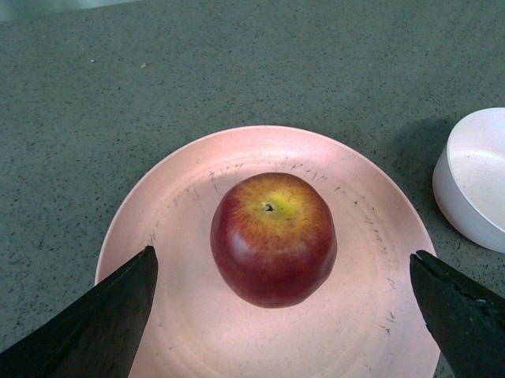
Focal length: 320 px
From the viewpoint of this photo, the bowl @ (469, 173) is 11 inches away.
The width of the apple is 3 inches.
